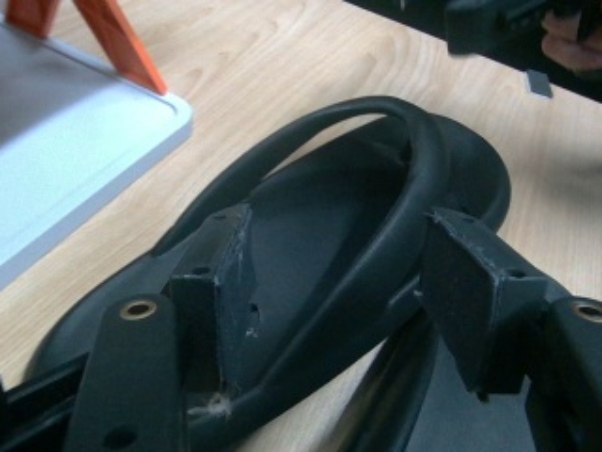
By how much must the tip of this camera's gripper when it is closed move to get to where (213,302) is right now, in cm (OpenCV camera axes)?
(-2.5, 0.6, -4.1)

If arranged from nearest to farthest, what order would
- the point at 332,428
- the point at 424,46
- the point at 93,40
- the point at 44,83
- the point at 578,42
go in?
the point at 332,428 → the point at 578,42 → the point at 44,83 → the point at 93,40 → the point at 424,46

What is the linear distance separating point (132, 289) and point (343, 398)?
0.333 feet

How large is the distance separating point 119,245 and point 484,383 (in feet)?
0.609

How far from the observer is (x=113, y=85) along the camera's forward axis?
0.274 metres

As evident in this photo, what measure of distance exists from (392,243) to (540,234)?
158mm

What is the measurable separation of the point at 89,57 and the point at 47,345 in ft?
0.729

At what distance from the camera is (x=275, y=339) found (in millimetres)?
160

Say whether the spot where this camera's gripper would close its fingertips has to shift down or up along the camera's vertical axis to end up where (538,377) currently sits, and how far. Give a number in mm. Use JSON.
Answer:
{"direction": "down", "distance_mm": 19}

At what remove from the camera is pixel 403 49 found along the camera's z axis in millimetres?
405

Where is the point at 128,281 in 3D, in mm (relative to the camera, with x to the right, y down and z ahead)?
(-72, 23, 170)

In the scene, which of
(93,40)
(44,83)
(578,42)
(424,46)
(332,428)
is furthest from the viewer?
(424,46)

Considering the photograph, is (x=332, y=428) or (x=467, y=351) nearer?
(x=467, y=351)

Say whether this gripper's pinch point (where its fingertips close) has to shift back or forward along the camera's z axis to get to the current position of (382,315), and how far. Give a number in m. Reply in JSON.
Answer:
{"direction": "forward", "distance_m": 0.053}

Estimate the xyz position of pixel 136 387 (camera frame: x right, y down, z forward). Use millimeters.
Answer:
(-22, 21, 54)

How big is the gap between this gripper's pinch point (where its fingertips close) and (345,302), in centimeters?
4.7

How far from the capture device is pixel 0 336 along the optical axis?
172 millimetres

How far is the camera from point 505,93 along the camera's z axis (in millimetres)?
383

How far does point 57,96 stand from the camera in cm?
25.9

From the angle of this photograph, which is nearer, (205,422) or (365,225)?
(205,422)

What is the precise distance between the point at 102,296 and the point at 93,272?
0.039m

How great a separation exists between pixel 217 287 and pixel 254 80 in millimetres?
287

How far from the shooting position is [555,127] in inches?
14.06

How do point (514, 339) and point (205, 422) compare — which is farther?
point (205, 422)

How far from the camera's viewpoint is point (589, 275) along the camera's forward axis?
250mm

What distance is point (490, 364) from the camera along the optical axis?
75 mm

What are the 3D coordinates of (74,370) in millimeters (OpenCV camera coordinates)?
(-37, 24, 67)
